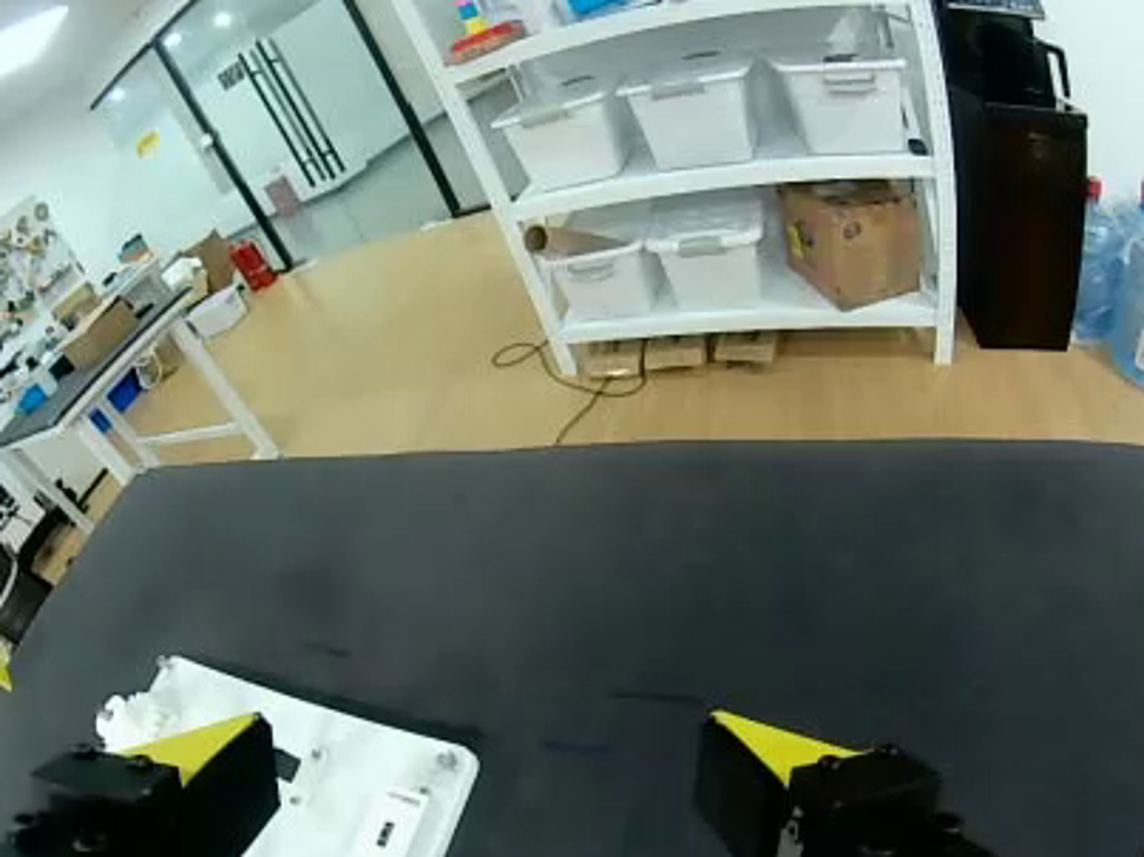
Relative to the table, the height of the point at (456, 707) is 0.0cm.
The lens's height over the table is 27.2cm.
